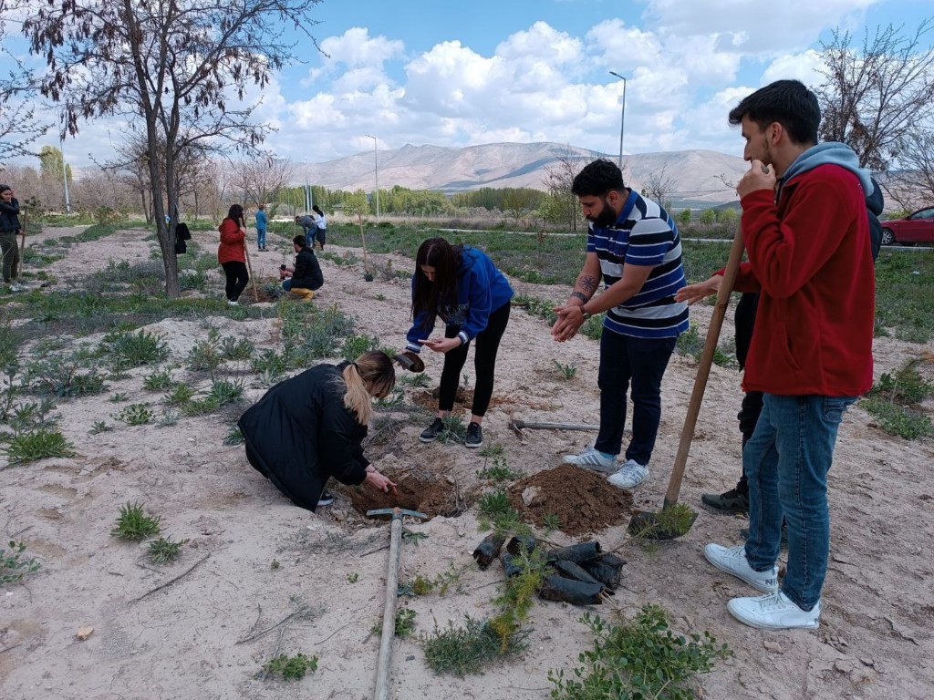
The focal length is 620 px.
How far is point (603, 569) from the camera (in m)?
2.844
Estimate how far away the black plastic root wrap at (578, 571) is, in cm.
281.2
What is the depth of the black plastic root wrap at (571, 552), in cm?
290.8
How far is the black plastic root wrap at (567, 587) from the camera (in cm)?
271.5
